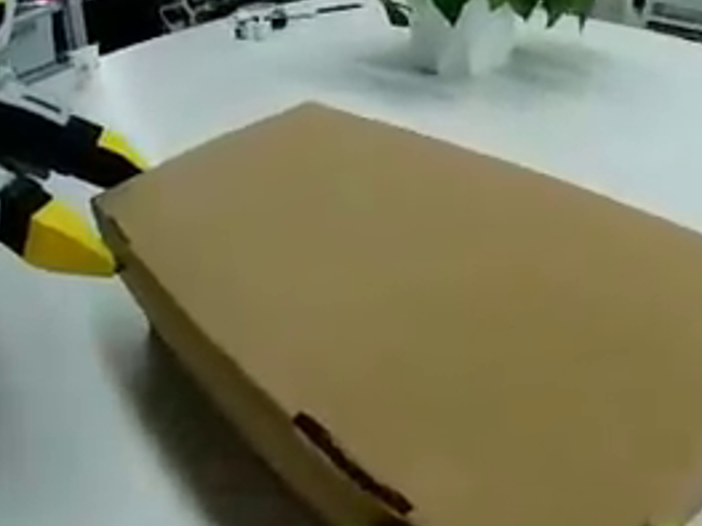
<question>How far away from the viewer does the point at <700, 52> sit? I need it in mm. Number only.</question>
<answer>802</answer>
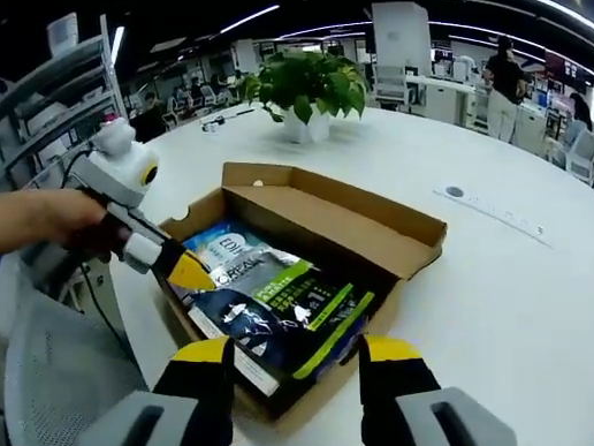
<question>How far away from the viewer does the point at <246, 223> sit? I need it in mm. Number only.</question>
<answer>347</answer>
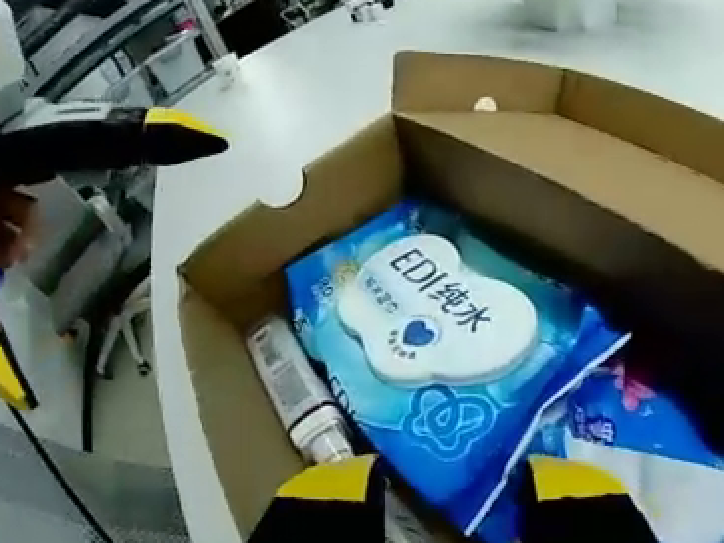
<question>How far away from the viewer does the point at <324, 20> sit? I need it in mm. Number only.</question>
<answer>1238</answer>
